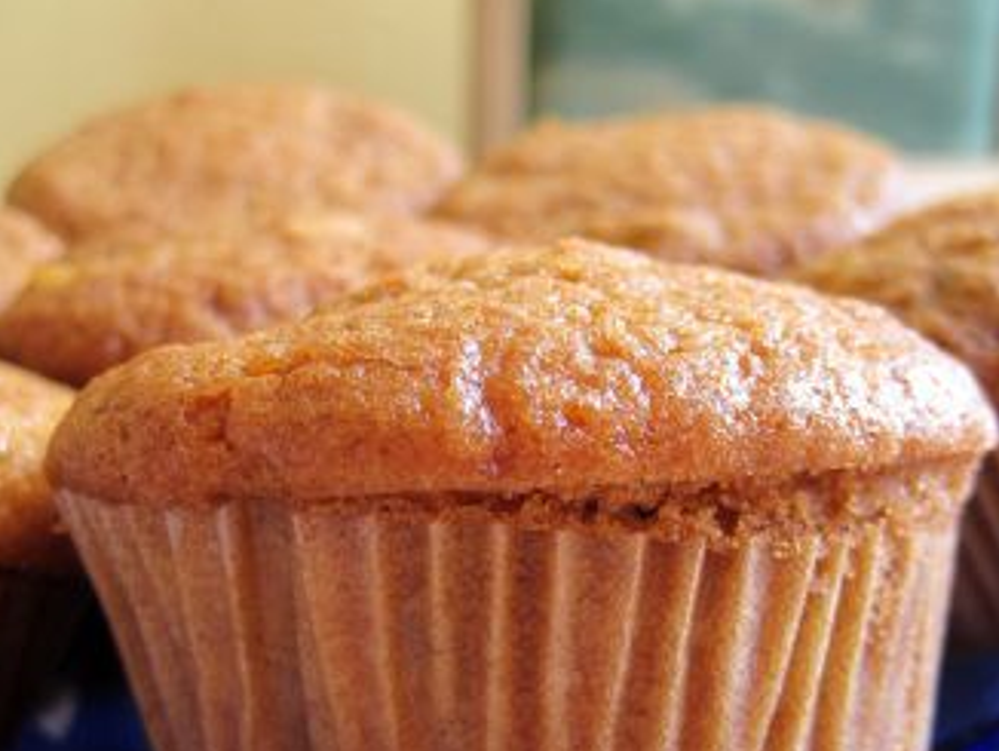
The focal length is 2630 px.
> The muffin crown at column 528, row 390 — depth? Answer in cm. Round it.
Approximately 19 centimeters.
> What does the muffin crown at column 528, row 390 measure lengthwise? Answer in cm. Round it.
Approximately 6 centimeters.
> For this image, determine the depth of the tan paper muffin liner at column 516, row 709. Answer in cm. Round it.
Approximately 20 centimeters.
